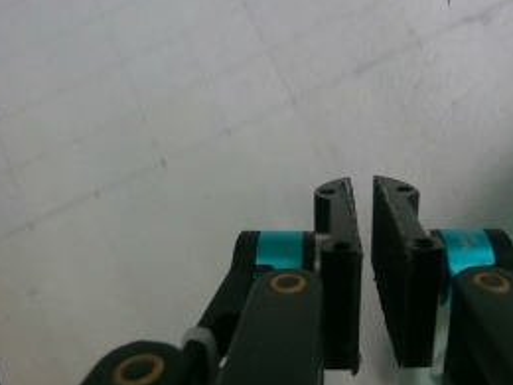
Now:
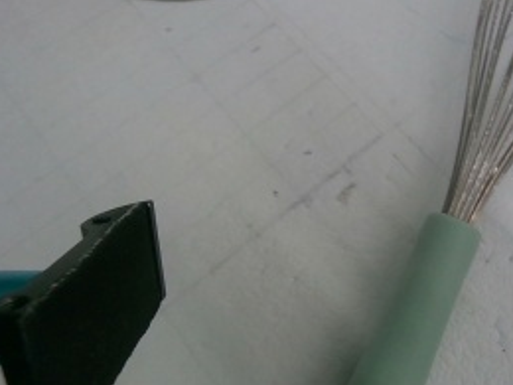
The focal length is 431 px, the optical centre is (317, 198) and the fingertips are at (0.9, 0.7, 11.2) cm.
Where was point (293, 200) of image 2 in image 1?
[469, 12]
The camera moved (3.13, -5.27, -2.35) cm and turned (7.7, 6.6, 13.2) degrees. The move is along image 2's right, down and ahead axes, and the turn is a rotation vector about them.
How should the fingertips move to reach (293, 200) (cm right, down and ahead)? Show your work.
Same point in image 1: (469, 12)
Lens distortion: small
Without the rotation = (469, 12) rotated by (-7.7, -6.6, -13.2) degrees = (373, 59)
Disparity in y = 59 - 200 = -141 px
Pixels from centre = 59 - 198 = -139 px
Depth = (focal length * move down - pixels from centre * move ahead) / disparity = (431 * (-5.27) - (-139) * (-2.35)) / (-141) = (-2271.37 - 326.65) / (-141) = -2598.02 / (-141) = 18.4 cm
Right of the camera = (x - centre x) * depth / focal length = (293 - 317) * 18.4 / 431 = -1.0 cm
Down from the camera = (y - centre y) * depth / focal length = (200 - 198) * 18.4 / 431 = 0.1 cm
From the fingertips = (right, down, depth) - fingertips = (-1.0, 0.1, 18.4) - (0.9, 0.7, 11.2) = (-1.9, -0.6, 7.2) cm
Is that point where the fingertips would close? no
